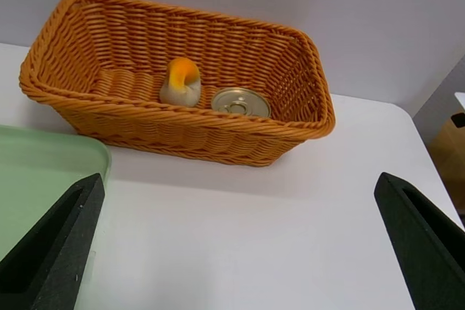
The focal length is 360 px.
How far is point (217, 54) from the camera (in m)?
0.454
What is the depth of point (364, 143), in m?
0.474
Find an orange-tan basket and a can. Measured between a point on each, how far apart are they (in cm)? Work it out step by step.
Orange-tan basket: pixel (105, 47), depth ≈ 44.3 cm
Can: pixel (237, 100), depth ≈ 40.1 cm
Difference in the image plane ≈ 17.8 cm
Depth difference = 44.3 - 40.1 = 4.2 cm
Total distance = √(difference in the image plane² + depth difference²) = √(17.8² + 4.2²) = 18.3 cm
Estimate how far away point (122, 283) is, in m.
0.302
